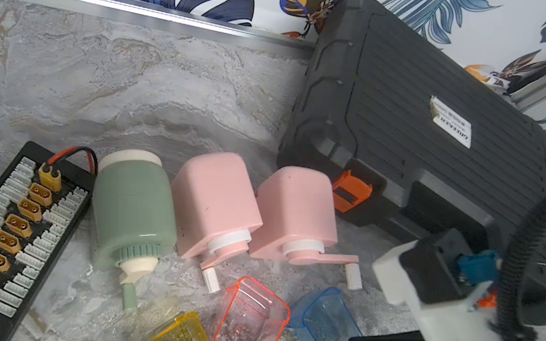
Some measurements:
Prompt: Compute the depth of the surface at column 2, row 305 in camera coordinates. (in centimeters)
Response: 20.6 centimeters

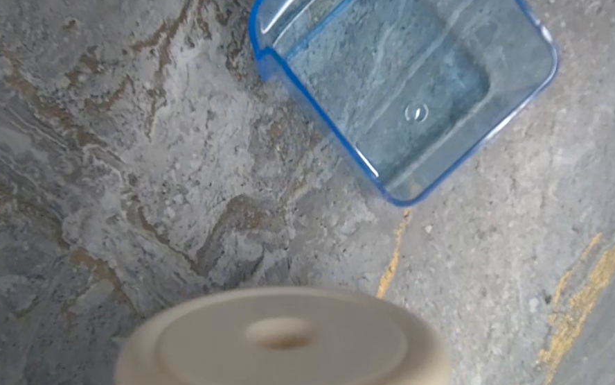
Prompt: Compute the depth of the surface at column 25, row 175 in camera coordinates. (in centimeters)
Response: 13.3 centimeters

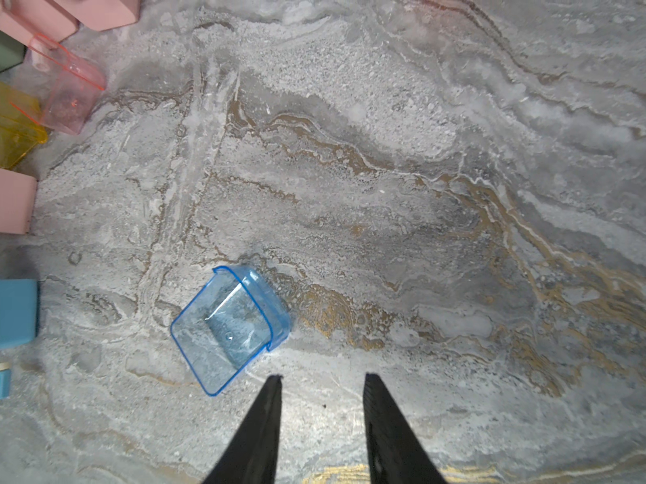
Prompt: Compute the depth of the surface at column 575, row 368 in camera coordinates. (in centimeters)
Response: 14.0 centimeters

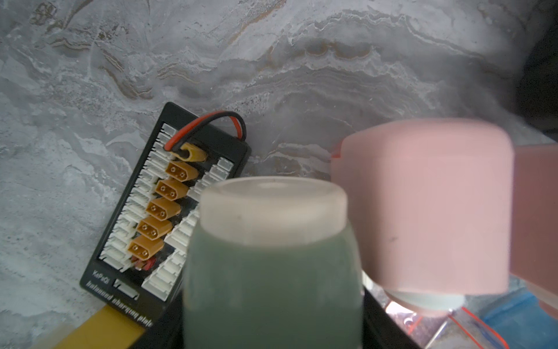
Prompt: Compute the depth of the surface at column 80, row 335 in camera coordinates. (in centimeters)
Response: 12.2 centimeters

